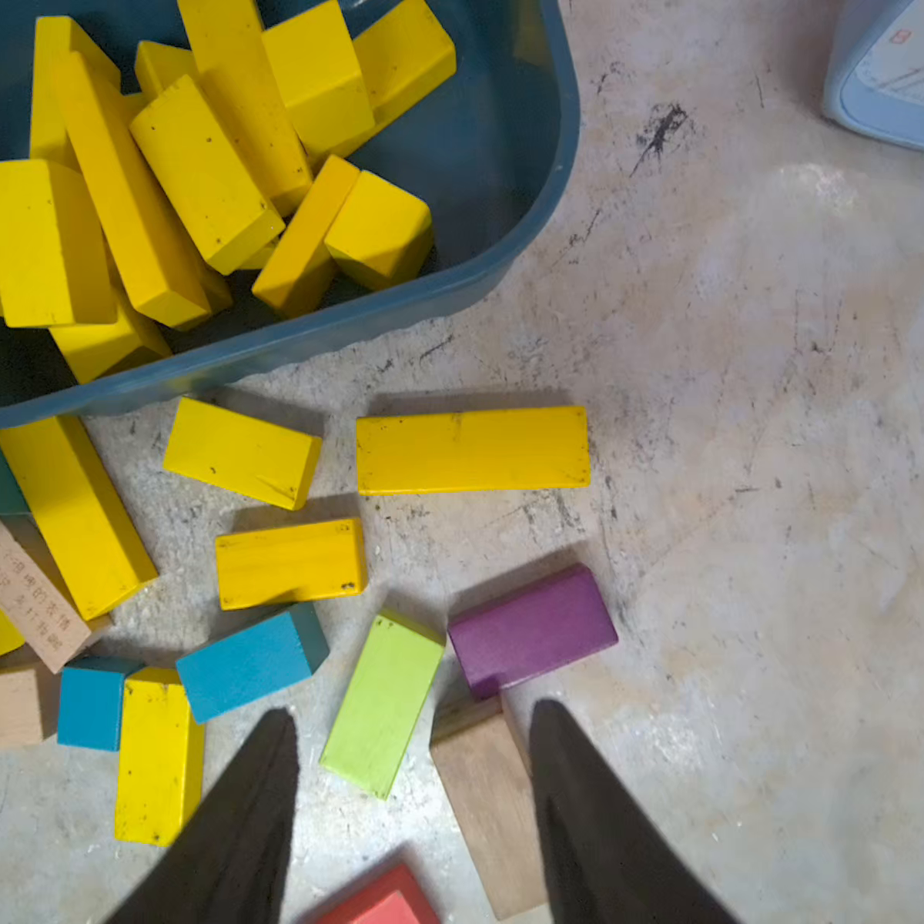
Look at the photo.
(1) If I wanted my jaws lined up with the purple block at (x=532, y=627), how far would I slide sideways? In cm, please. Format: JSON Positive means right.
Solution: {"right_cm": 4.6}
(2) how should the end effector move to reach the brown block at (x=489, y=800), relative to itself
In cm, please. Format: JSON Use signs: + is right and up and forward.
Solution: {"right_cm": 2.8, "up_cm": -9.4, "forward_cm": 4.9}
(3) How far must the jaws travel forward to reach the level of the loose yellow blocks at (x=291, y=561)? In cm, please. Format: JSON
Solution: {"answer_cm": 10.6}
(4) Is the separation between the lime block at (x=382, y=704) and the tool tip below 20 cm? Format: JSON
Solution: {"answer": true}
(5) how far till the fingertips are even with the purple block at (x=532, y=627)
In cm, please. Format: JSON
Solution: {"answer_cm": 8.7}
